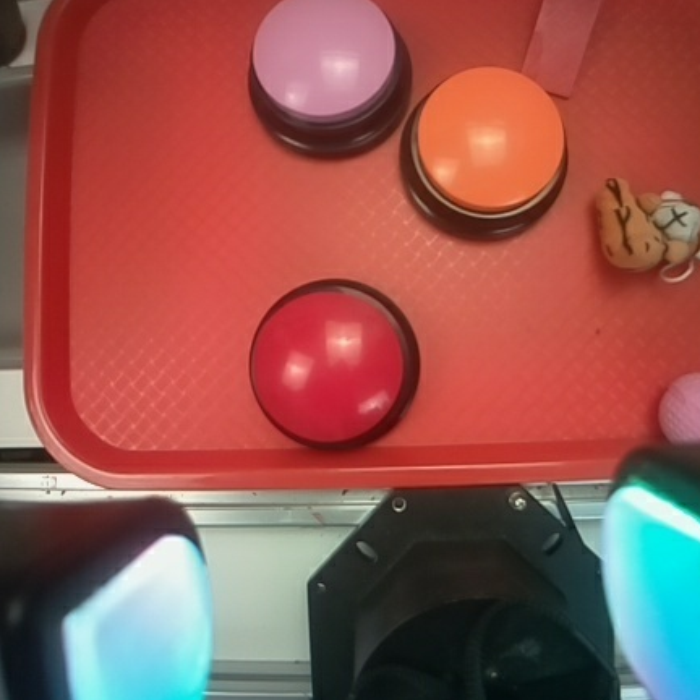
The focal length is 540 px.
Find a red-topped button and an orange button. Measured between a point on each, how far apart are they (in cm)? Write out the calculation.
Red-topped button: at (331, 363), depth ≈ 24.9 cm
Orange button: at (491, 145), depth ≈ 25.6 cm
Offset across the image ≈ 12.9 cm
Depth offset = 25.6 - 24.9 = 0.7 cm
Straight-line distance = sqrt(offset across the image^2 + depth offset^2) = sqrt(12.9^2 + 0.7^2) = 12.9 cm
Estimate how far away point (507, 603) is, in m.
0.199
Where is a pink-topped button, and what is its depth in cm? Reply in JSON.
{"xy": [328, 60], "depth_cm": 25.6}
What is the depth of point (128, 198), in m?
0.284
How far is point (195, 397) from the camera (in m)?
0.280
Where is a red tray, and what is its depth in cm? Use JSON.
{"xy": [148, 269], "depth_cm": 28.3}
